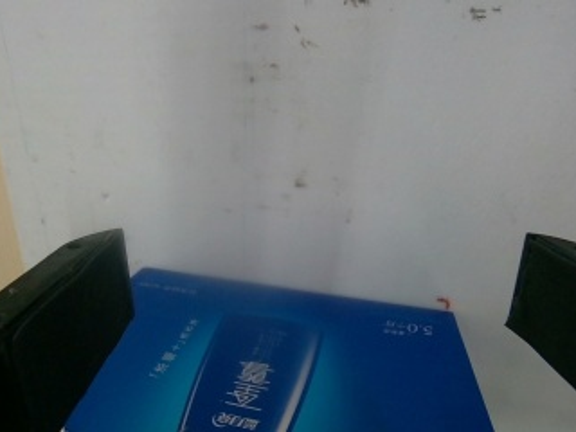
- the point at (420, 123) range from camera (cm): 24.7
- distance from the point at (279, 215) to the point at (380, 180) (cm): 7.5
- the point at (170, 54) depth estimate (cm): 25.8
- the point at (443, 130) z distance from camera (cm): 24.6
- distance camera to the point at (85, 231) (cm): 31.9
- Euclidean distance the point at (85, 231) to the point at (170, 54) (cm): 16.2
